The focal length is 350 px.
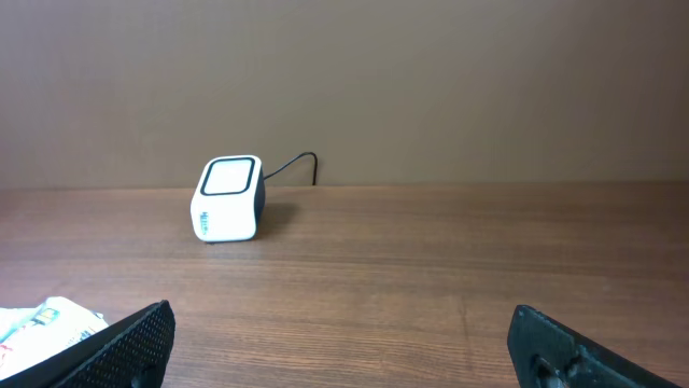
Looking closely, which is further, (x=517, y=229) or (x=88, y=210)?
(x=88, y=210)

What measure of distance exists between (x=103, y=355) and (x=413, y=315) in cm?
31.1

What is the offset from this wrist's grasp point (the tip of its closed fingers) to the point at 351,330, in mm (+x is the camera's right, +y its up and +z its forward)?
(10, -95, 236)

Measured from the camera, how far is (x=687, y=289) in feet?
1.143

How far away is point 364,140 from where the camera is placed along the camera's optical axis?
0.598 metres

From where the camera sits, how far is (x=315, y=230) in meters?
0.504

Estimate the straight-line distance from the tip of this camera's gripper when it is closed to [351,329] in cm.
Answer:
25.5

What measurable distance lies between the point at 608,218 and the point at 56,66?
0.913 metres

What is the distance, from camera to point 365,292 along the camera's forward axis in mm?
378

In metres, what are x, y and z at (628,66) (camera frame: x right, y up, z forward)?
(0.415, 0.183, 0.500)

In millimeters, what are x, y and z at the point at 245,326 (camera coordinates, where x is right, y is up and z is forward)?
(-95, -132, 346)

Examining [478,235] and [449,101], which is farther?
[449,101]

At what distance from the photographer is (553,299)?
34.8 centimetres

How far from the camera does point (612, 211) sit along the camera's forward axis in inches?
19.32

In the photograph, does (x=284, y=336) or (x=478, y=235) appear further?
(x=478, y=235)

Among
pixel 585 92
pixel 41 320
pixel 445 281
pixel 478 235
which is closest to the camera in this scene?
pixel 41 320

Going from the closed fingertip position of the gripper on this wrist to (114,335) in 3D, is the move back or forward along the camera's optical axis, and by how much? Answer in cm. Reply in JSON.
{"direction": "back", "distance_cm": 2.3}

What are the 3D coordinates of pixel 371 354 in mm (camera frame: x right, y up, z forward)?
(27, -141, 305)

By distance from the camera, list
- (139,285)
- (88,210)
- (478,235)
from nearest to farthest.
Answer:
(139,285) < (478,235) < (88,210)

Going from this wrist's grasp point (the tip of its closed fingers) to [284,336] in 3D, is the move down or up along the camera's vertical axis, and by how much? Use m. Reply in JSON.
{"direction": "down", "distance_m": 0.101}

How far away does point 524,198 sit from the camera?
54.5 centimetres

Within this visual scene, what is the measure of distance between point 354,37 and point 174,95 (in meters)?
0.325

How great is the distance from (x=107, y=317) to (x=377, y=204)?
0.381m

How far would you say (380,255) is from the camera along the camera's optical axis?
435 millimetres

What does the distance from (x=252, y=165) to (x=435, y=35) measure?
33.3 centimetres

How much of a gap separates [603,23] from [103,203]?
2.828 feet

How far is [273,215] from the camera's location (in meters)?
0.556
